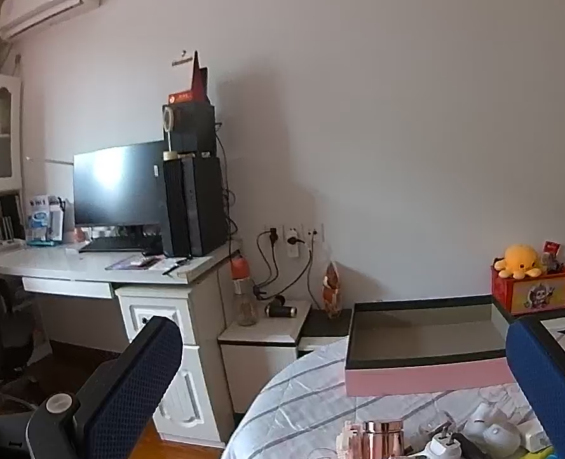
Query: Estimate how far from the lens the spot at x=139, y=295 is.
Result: roughly 1.26 meters
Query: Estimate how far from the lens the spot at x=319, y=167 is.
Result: roughly 1.61 meters
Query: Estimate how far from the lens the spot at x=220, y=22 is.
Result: roughly 1.62 meters
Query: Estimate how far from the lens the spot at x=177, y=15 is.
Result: roughly 1.66 meters
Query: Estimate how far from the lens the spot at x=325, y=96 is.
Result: roughly 1.56 meters
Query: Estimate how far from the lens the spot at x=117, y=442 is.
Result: roughly 0.08 meters
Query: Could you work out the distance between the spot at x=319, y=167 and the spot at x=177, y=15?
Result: roughly 1.04 meters
